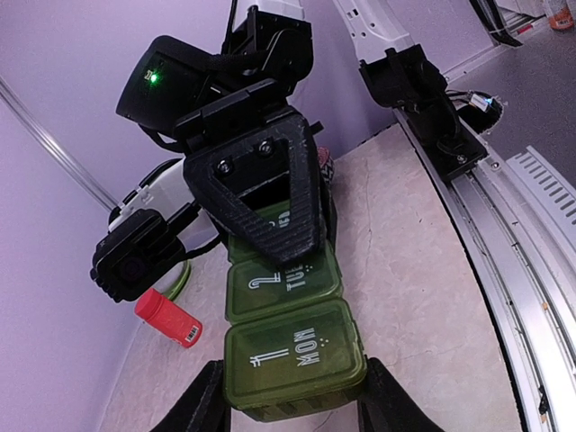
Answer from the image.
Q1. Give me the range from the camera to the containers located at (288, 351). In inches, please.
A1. 3.3 inches.

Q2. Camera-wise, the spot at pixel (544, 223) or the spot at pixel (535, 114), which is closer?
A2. The spot at pixel (544, 223).

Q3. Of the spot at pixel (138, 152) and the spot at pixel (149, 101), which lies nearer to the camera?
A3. The spot at pixel (149, 101).

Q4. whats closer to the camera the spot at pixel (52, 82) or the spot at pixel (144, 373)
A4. The spot at pixel (144, 373).

